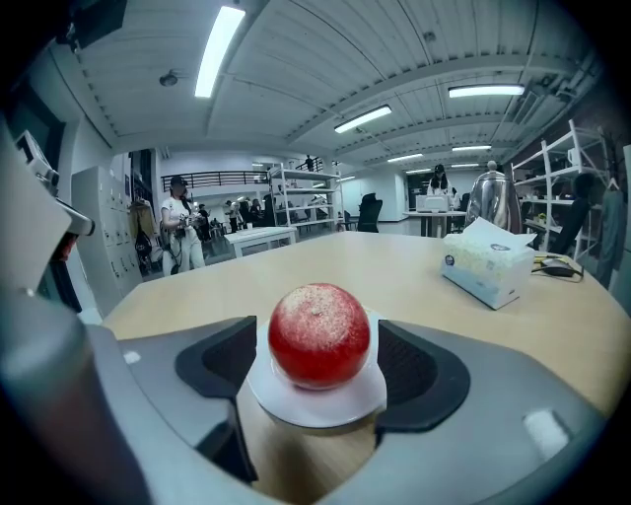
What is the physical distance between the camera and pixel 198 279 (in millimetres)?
354

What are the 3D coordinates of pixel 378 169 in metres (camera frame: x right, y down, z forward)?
(2.108, -2.698, 4.588)

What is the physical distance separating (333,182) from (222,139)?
3.072 metres

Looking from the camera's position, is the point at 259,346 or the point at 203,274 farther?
the point at 203,274

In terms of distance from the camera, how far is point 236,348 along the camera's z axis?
6.9cm

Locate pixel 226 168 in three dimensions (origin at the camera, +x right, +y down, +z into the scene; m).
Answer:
(-4.402, -3.847, 6.089)

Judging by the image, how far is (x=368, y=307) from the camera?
0.641ft

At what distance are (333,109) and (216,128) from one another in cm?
228.4

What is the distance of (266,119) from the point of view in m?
2.280

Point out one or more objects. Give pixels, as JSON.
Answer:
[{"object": "white plate", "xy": [295, 402]}]

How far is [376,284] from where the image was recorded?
0.821ft

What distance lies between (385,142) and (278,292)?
496.5 cm

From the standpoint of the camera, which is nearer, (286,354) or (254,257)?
(286,354)

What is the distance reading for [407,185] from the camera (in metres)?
4.682

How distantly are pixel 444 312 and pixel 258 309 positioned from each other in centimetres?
26.7

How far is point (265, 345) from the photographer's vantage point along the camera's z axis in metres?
0.138

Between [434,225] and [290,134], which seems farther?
[290,134]

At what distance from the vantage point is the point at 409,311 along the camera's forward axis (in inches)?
6.69
